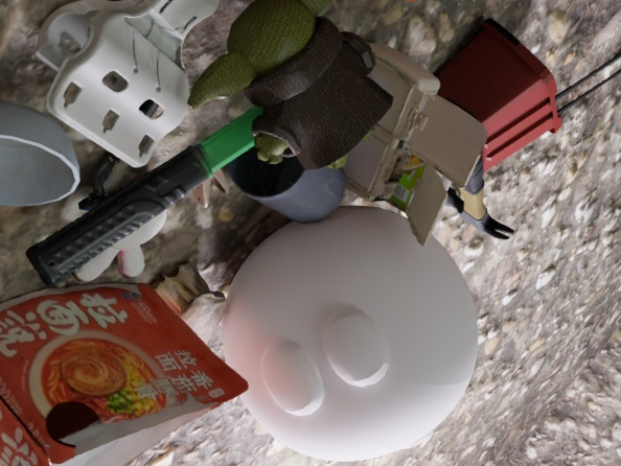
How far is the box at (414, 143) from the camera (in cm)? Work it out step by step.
Edge pixels: (414, 61), (416, 240)
True span: about 17.3 cm
Span in pixels = sqrt((416 - 414)^2 + (240 - 61)^2) = 179 px
Focal length: about 960 px
Depth = focal length * true span / span in pixels = 960 * 17.3 / 179 = 92.8 cm
